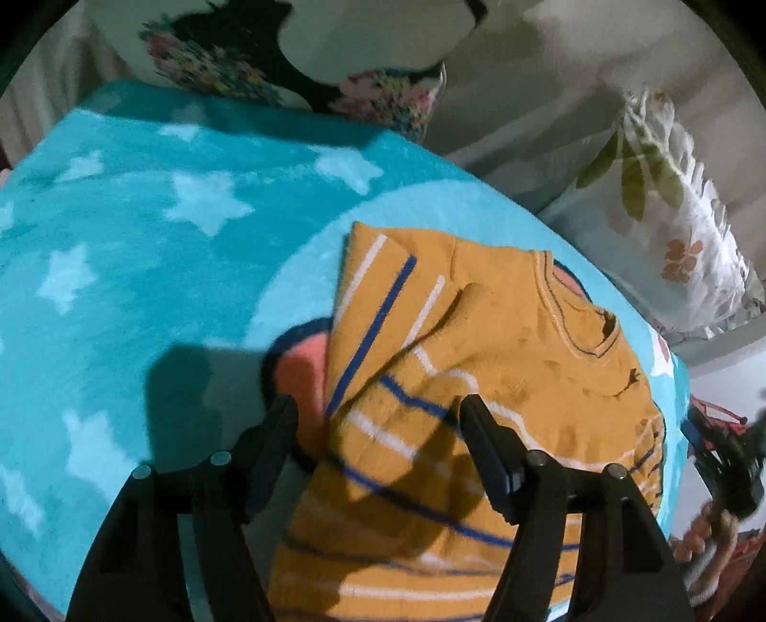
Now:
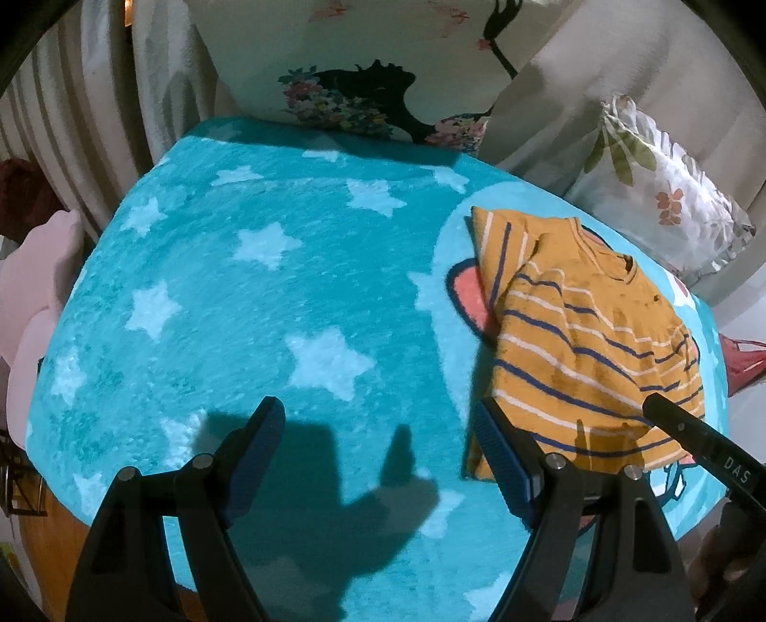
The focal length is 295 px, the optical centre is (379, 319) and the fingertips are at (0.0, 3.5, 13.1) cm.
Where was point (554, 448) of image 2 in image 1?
out of view
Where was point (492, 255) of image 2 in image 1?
[357, 320]
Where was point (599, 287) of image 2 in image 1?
[548, 391]
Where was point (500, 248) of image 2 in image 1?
[377, 306]
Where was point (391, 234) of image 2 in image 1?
[201, 267]
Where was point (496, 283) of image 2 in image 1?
[345, 380]
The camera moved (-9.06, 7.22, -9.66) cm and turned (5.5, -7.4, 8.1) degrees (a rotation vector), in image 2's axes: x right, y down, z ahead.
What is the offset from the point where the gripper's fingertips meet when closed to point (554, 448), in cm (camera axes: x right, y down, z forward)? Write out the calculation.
Match in image 1: out of view, so can't triangulate
Depth by eye ~ 16.7 cm
Right of the camera ~ 12.4 cm
Down from the camera ~ 9.1 cm
Offset = (right, down, depth) - fingertips = (12.4, 9.1, 16.7) - (0.0, 3.5, 13.1) = (12.4, 5.6, 3.6) cm
Between the fingers? no
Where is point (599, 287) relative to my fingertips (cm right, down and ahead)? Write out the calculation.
Match in image 1: (548, 391)
Lens distortion: too large to triangulate
Depth by eye ~ 22.4 cm
Right of the camera ~ 21.1 cm
Down from the camera ~ -3.1 cm
Offset = (right, down, depth) - fingertips = (21.1, -3.1, 22.4) - (0.0, 3.5, 13.1) = (21.1, -6.6, 9.3) cm
Between the fingers? no
